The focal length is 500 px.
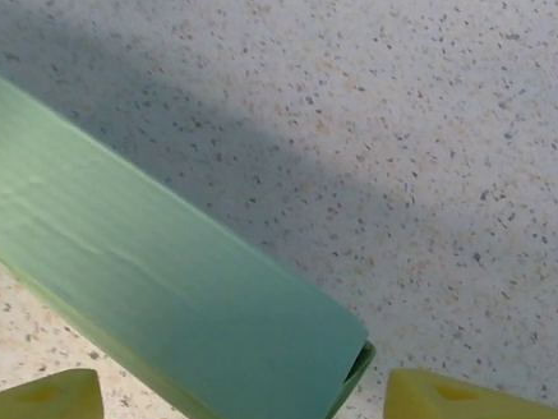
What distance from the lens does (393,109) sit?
264 millimetres

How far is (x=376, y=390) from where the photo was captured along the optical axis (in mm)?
221

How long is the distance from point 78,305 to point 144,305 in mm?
16

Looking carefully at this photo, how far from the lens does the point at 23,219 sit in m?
0.126

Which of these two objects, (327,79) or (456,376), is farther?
(327,79)

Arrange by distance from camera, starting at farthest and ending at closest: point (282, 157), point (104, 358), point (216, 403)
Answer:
point (282, 157)
point (104, 358)
point (216, 403)

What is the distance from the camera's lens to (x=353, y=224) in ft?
0.798

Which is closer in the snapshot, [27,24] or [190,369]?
[190,369]

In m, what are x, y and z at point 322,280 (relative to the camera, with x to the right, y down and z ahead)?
(0.020, 0.033, 0.234)

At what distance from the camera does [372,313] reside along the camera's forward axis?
0.758 feet

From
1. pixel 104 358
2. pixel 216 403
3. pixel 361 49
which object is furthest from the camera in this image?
pixel 361 49

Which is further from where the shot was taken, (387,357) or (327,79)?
(327,79)

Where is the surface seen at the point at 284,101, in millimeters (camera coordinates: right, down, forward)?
(2, -56, 260)

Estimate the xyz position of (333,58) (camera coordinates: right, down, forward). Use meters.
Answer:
(0.029, -0.081, 0.270)

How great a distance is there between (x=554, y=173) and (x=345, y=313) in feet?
0.612

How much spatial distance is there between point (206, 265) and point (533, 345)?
17.7 cm

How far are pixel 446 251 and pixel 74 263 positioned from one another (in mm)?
178

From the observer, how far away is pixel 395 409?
0.301 ft

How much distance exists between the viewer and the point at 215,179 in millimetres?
244

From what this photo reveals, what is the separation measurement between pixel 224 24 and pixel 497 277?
189mm

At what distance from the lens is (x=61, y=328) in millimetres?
216

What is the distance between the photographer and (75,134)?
0.135m

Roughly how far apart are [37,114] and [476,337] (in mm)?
203
